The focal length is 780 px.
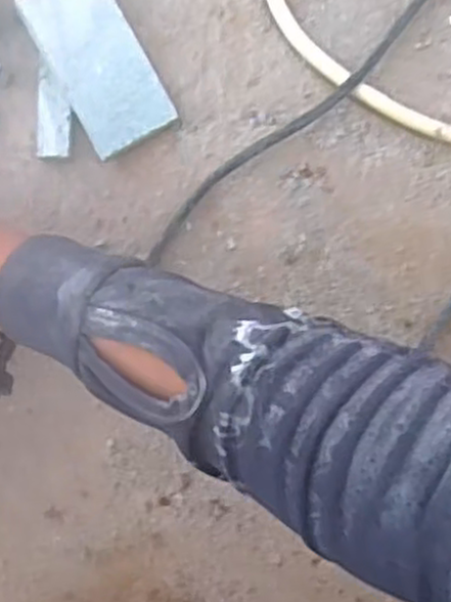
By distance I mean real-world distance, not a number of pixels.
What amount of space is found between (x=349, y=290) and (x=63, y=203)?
179 mm

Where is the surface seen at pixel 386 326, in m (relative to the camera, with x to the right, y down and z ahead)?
(0.093, 0.017, 0.478)

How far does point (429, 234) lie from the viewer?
0.49 m

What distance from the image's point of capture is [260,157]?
1.570 feet

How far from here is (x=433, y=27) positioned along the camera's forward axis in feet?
1.60

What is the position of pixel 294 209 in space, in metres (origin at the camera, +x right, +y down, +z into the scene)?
(0.039, -0.052, 0.480)

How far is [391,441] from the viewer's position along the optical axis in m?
0.24

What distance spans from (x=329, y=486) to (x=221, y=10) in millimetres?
324

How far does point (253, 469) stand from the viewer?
0.885 feet

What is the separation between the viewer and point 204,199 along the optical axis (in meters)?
0.48

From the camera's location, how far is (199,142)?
48.2cm

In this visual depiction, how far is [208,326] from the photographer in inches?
10.82

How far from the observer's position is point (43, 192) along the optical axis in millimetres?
480

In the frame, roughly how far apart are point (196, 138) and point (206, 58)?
4.5 cm

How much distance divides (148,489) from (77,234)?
164 millimetres

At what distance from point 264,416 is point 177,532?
24.5 centimetres

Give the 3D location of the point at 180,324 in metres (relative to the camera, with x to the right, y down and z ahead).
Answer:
(-0.016, 0.009, 0.273)

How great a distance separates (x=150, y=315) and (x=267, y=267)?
21.3 centimetres
